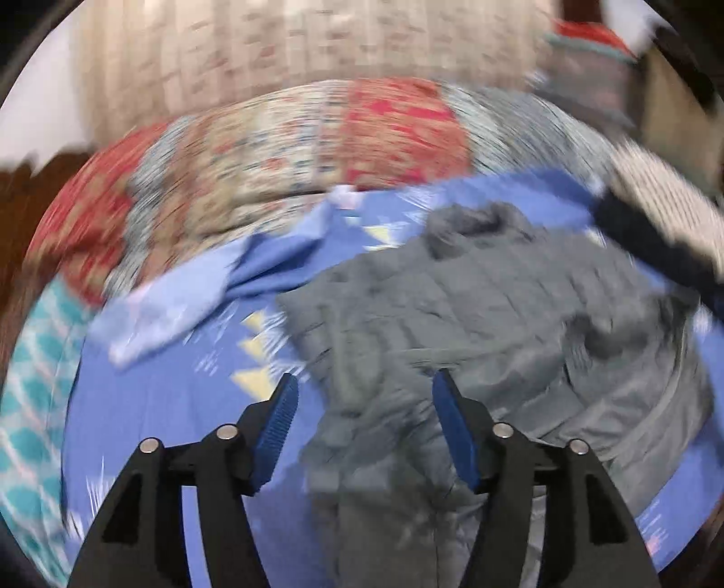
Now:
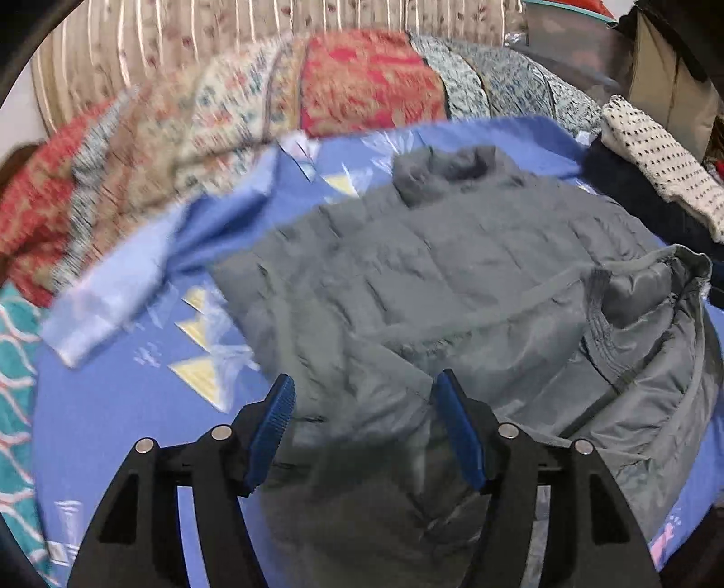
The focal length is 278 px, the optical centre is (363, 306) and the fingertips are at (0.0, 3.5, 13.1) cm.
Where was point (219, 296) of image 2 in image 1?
[276, 321]
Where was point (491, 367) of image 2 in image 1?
[483, 381]
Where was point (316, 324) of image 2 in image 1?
[362, 349]
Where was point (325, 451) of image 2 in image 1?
[354, 449]
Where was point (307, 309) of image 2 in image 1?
[355, 338]
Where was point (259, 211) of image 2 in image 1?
[310, 253]
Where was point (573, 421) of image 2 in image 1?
[551, 429]
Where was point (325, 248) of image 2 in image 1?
[367, 290]
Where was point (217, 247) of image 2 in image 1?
[273, 279]
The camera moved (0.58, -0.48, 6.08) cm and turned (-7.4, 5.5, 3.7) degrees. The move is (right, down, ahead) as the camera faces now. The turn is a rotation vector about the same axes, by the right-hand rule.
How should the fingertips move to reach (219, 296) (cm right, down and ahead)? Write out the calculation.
Same point in image 1: (276, 321)
Lens distortion: too large to triangulate
Depth by eye ≈ 25.2 cm
Right of the camera ≈ -14.4 cm
Down from the camera ≈ -1.0 cm
Offset = (right, down, depth) - fingertips = (-14.4, -1.0, 25.2) - (0.0, 3.5, 13.1) = (-14.4, -4.5, 12.1) cm
Would closing now pinch that exact spot? no
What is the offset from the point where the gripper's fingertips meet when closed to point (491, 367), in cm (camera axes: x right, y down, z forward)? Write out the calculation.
Same point in image 1: (483, 381)
Lens distortion: too large to triangulate
Depth by eye ≈ 13.6 cm
Right of the camera ≈ 6.9 cm
Down from the camera ≈ 3.3 cm
Offset = (right, down, depth) - fingertips = (6.9, 3.3, 13.6) - (0.0, 3.5, 13.1) = (6.9, -0.2, 0.5) cm
Would closing now pinch that exact spot? no
